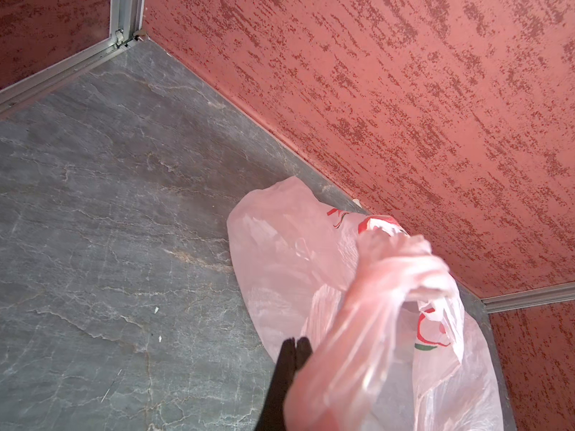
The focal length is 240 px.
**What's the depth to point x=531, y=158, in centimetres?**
Around 43.6cm

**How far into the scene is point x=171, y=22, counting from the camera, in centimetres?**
Around 43.7cm

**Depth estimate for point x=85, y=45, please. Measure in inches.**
Around 16.1in

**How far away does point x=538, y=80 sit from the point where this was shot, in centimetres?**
Around 35.1cm

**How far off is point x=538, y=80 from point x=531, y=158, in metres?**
Around 0.146m

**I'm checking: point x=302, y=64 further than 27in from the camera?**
No

